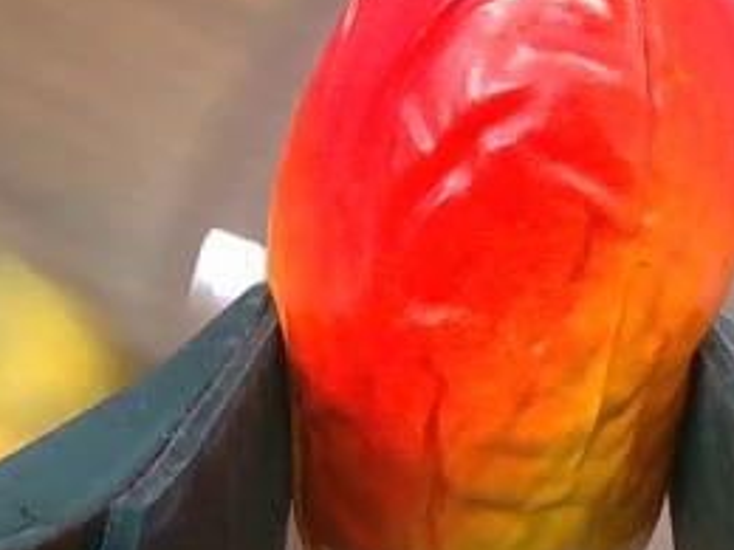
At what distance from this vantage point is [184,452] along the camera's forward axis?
92 mm

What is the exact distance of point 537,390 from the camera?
0.111 meters

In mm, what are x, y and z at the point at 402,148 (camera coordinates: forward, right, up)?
(106, 4, 12)

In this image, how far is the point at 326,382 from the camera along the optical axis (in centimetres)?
12.0

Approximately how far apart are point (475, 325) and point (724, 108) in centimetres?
3.3

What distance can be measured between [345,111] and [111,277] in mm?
343

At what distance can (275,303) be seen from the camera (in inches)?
5.14

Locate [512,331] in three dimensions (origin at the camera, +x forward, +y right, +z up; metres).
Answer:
(0.108, 0.014, -0.005)

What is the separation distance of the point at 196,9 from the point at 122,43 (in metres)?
0.033

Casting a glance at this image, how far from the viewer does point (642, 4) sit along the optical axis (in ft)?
0.335

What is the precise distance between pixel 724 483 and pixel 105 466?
5.3cm

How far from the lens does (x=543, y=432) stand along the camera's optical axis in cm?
11.3

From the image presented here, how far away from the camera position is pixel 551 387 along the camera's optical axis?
0.111 meters

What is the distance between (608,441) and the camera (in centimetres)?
11.6

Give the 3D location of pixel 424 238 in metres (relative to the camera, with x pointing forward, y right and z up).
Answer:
(0.106, 0.006, 0.004)

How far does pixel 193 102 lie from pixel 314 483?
34.8 centimetres

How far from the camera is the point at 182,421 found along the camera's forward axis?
10.0 centimetres
